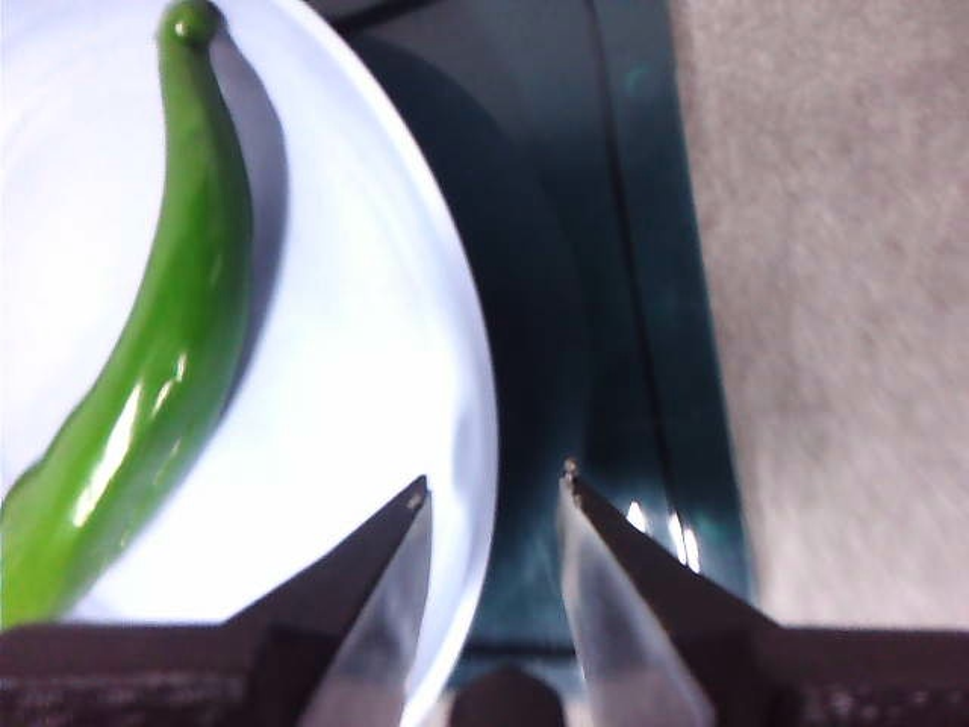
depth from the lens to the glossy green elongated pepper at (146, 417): 14.8 cm.
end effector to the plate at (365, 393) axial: 2.7 cm.
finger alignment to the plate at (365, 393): Left by 3.0 cm; up by 1.0 cm.
